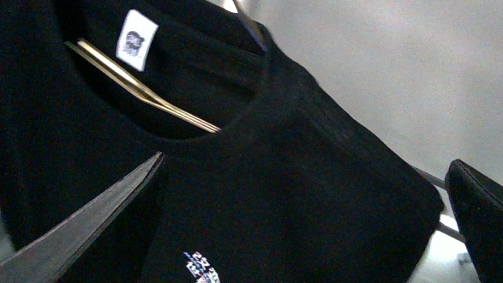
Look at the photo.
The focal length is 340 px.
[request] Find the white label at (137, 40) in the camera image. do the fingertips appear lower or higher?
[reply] lower
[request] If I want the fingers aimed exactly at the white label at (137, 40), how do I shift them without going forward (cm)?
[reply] left 8.4, then up 0.5
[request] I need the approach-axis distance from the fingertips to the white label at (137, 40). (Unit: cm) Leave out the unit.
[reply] 9.8
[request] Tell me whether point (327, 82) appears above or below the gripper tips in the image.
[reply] above
